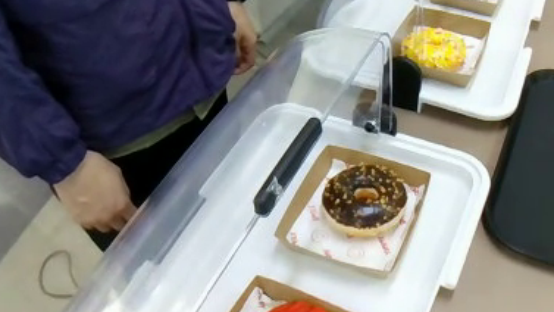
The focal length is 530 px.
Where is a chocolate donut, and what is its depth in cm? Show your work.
Pixel: (365, 197)
Opposite edges: (322, 200), (406, 200)
Span in the image = 406 - 322 = 84 px
Real span ≈ 9.1 cm
Depth = focal length · real span / span in the image = 530 · 9.1 / 84 = 57.4 cm
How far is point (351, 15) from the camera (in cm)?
70.5
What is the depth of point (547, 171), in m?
0.63
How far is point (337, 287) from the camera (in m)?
0.54
